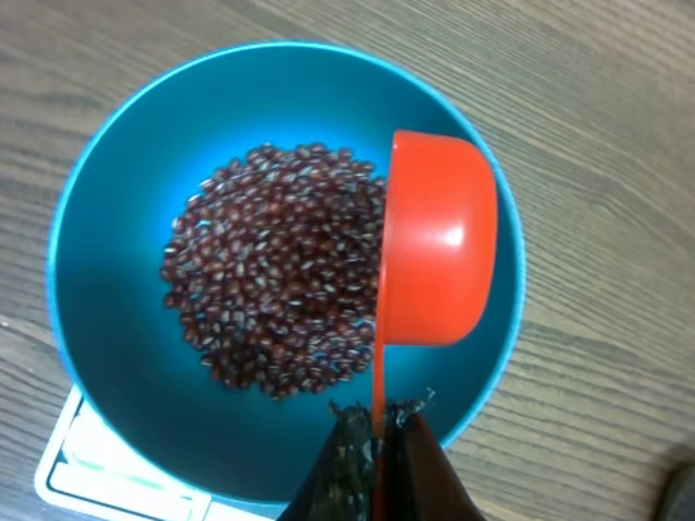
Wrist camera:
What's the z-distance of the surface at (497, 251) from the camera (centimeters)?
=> About 19.2 centimeters.
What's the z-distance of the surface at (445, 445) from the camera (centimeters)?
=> About 17.7 centimeters.
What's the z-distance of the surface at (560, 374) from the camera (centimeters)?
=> About 29.3 centimeters.
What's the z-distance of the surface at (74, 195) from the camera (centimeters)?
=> About 16.9 centimeters.
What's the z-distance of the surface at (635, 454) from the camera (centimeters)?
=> About 29.6 centimeters.
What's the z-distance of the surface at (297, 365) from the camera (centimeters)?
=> About 22.9 centimeters.
